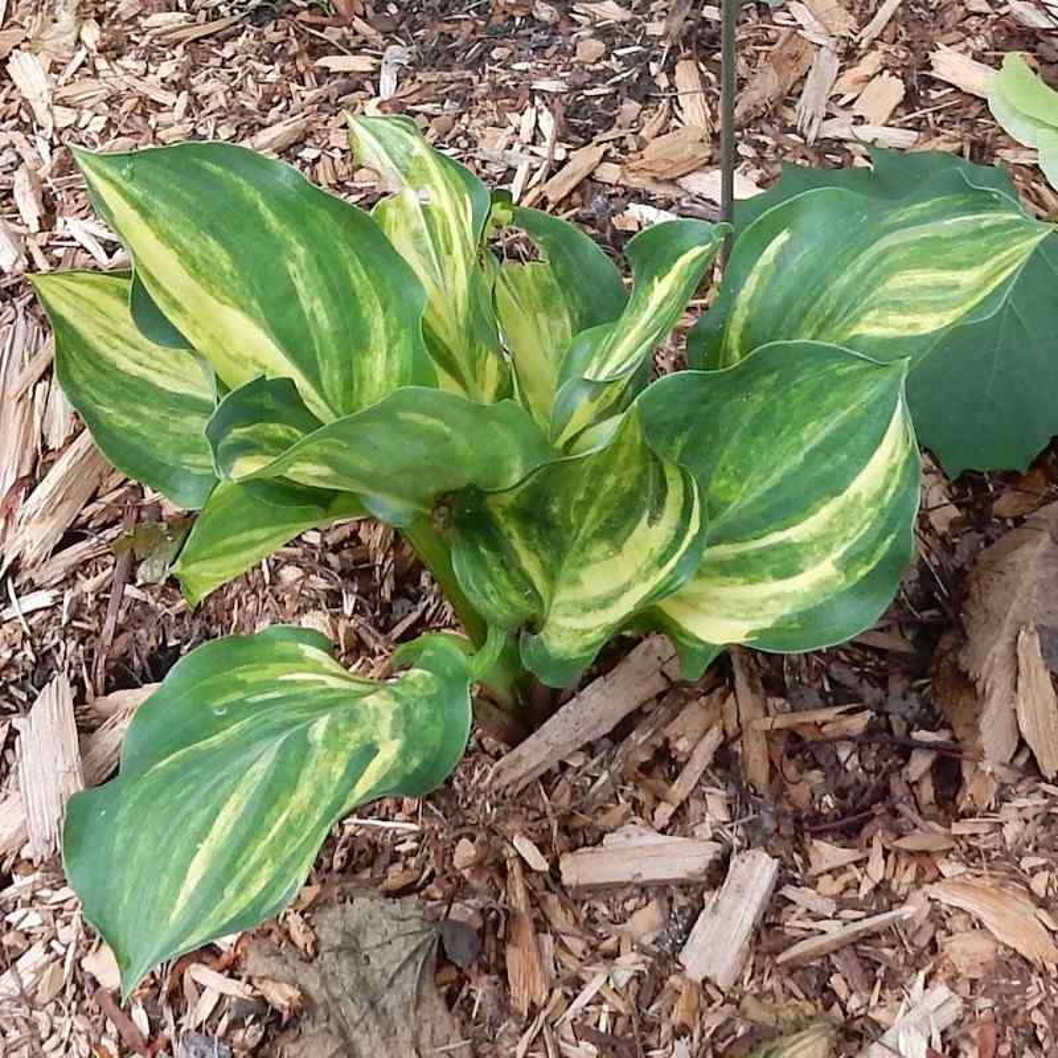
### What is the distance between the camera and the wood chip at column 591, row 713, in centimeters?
59 centimeters from the camera.

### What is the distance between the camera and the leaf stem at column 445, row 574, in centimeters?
56 centimeters from the camera.

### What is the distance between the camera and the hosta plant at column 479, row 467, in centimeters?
50 centimeters from the camera.

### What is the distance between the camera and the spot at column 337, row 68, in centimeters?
77 centimeters from the camera.

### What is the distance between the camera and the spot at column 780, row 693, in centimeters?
60 centimeters from the camera.

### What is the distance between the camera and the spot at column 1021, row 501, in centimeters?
63 centimeters from the camera.

